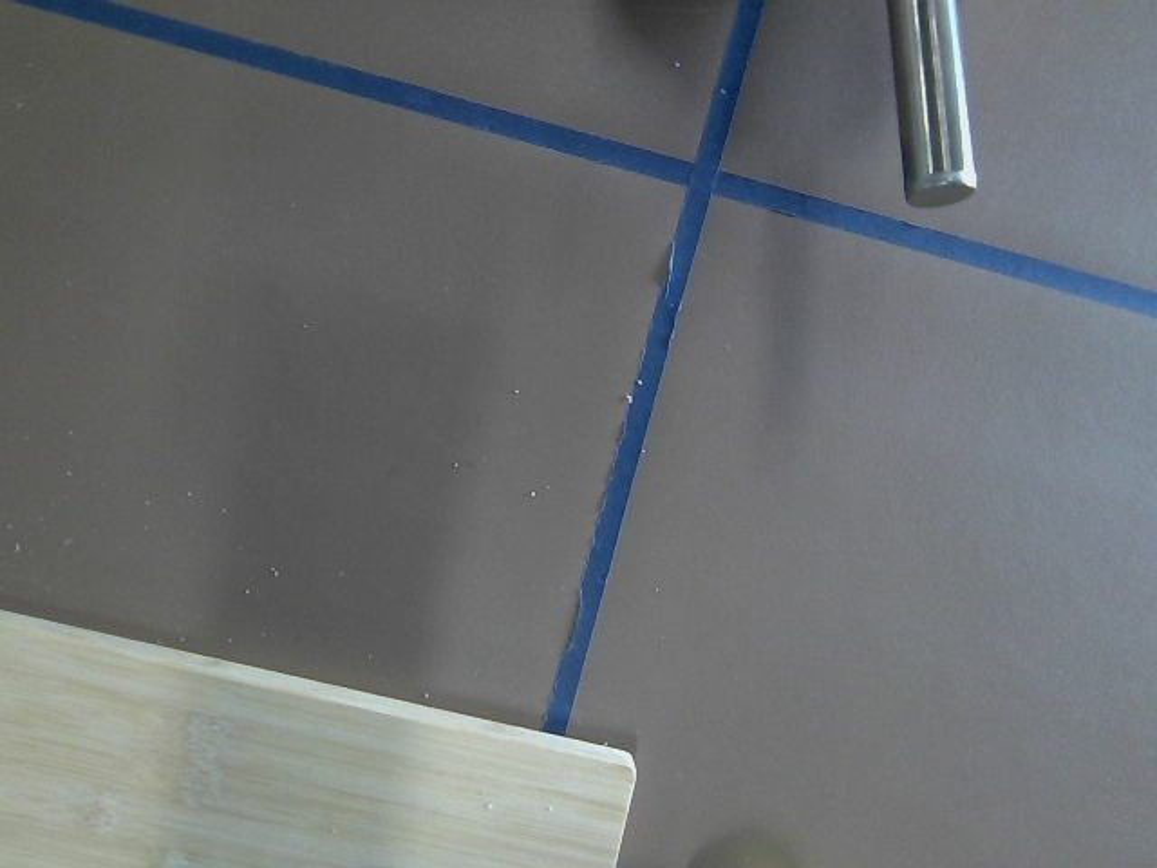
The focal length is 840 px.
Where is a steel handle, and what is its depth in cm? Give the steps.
Pixel: (931, 89)
Edge pixels: (898, 105), (966, 98)
Span in the image = √((966 - 898)² + (105 - 98)²) = 68 px
Actual span ≈ 1.8 cm
Depth = focal length · actual span / span in the image = 840 · 1.8 / 68 = 22.2 cm
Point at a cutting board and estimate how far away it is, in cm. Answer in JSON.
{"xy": [272, 778], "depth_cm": 33.4}
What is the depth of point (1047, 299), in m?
0.349
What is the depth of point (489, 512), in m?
0.346
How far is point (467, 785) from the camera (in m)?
0.338
